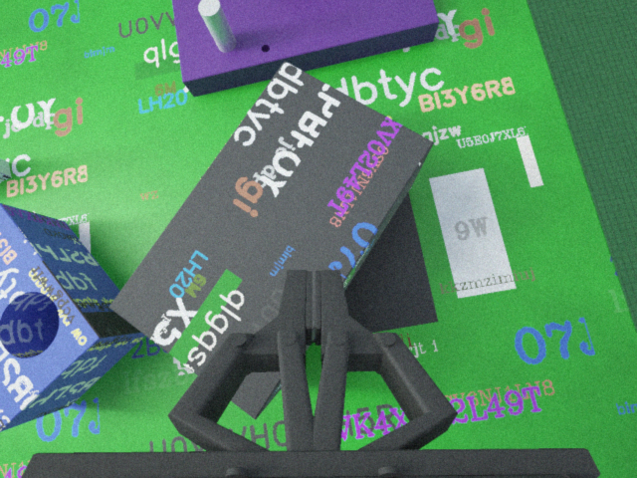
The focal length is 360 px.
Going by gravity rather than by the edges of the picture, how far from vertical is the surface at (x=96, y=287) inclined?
0 degrees

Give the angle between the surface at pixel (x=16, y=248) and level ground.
0 degrees

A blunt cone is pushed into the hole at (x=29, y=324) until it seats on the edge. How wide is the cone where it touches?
0.036m

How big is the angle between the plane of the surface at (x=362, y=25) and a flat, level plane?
0 degrees

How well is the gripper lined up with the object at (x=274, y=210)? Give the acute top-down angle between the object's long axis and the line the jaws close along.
56 degrees

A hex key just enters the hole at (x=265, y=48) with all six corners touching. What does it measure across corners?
0.006m

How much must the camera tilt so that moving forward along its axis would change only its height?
11 degrees

